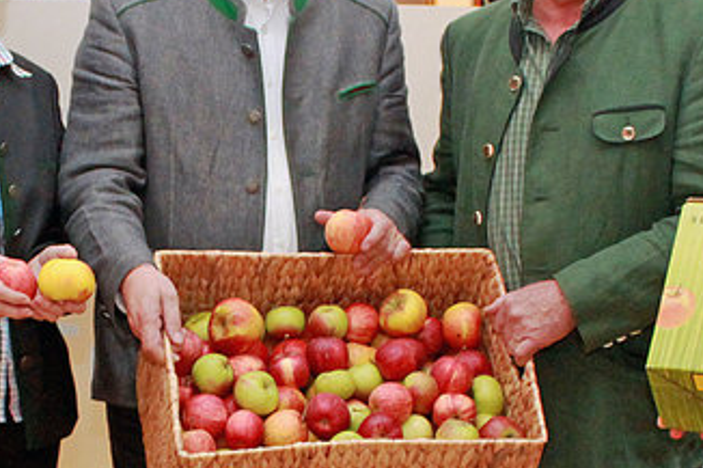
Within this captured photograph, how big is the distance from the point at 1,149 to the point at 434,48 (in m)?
1.31

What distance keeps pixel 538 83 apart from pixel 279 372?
0.65 meters

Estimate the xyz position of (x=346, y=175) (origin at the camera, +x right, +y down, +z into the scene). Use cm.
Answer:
(-1, -10, 198)

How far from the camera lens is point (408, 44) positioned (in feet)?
9.48

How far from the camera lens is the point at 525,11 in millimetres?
1927

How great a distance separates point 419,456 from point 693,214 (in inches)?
20.3

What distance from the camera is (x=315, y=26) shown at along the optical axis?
1.97 meters

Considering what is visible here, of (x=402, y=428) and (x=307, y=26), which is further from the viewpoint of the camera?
(x=307, y=26)

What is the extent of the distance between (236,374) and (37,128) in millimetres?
603

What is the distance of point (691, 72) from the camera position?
1754 millimetres

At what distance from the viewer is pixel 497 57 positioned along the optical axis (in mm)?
1929

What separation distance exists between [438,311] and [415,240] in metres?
0.19

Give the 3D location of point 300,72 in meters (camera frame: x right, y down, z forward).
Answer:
(-0.09, -0.28, 1.94)

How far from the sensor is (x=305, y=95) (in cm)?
194

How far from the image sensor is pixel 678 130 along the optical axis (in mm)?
1759

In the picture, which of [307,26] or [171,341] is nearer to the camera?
[171,341]

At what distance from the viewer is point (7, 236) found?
1.93m

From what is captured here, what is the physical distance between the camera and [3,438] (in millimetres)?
1944

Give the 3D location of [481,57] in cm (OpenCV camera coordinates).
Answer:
(23, -32, 196)

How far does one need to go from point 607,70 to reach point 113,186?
32.7 inches
